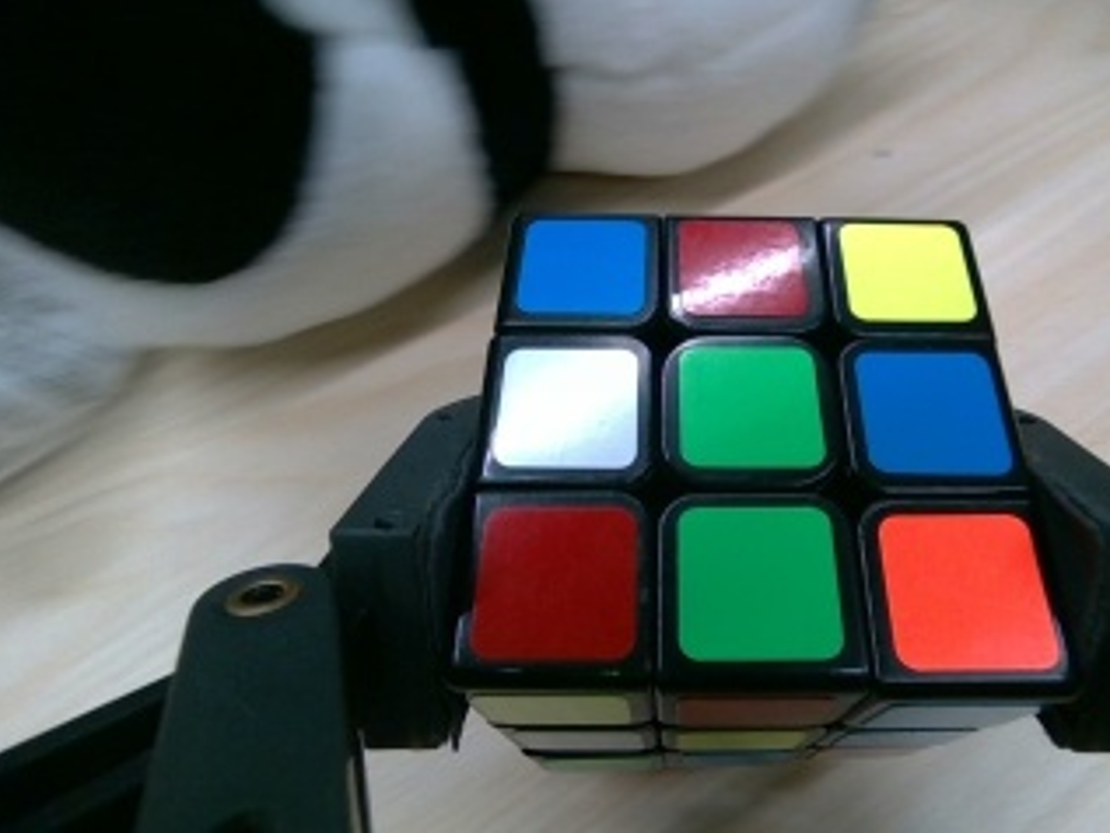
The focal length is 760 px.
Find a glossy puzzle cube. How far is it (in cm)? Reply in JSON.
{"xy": [754, 596], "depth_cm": 6.1}
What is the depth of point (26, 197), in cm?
12.2
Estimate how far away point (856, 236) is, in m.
0.080
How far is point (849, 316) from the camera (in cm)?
7.6
